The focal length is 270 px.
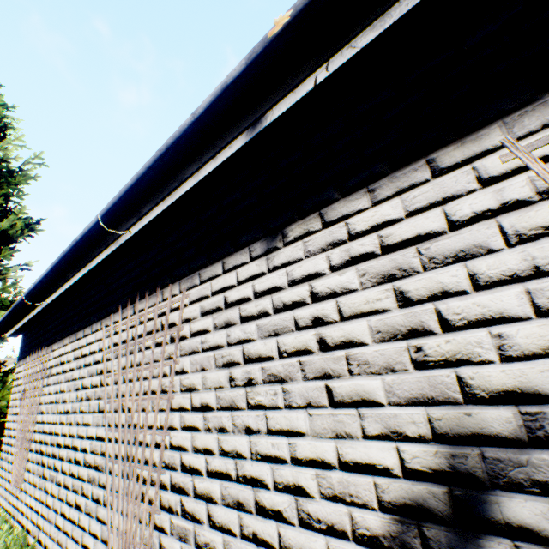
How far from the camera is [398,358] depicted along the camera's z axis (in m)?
1.06

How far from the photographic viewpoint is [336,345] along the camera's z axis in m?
1.23

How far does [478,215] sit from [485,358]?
0.49 metres

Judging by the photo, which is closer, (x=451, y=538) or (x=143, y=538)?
(x=451, y=538)

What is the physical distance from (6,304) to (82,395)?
26.3ft

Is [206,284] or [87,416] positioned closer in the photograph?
[206,284]

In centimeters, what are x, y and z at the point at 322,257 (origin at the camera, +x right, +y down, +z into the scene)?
(24, -8, 136)

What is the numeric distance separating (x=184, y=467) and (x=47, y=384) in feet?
11.2

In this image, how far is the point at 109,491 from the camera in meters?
2.21

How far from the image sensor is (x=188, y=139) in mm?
1626

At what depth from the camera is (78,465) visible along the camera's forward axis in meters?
2.73

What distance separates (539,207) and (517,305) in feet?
1.06

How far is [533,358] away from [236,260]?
4.71 feet

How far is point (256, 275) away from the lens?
163 cm

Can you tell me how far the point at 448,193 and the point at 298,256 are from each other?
709mm

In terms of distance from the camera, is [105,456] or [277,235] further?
[105,456]

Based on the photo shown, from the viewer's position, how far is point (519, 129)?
95cm

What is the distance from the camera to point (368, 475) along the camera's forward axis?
1.05 metres

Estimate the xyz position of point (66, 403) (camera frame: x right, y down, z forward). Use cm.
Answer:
(-246, 153, 325)

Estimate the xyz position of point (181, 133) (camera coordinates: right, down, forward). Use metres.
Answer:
(-0.56, -0.84, 1.64)

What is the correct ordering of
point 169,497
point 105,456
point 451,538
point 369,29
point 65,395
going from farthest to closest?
point 65,395
point 105,456
point 169,497
point 369,29
point 451,538

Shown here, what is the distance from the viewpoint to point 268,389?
1.42 meters

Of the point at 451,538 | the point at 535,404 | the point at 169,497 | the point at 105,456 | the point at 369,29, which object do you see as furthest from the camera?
the point at 105,456
